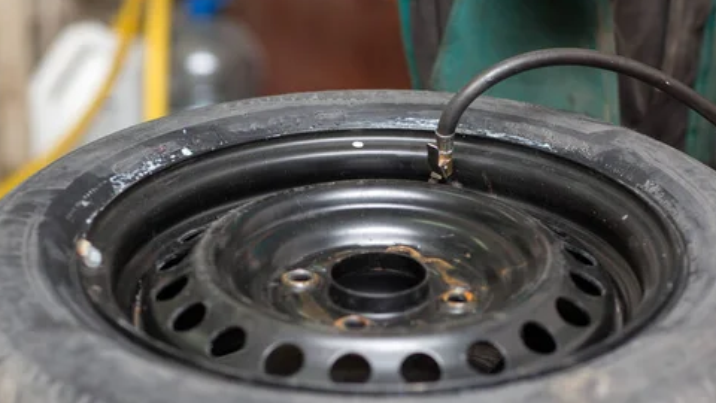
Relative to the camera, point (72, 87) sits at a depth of 8.9 feet.
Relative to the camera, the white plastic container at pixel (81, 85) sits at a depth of 8.9 feet.
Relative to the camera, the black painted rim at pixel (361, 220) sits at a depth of 3.8 feet.
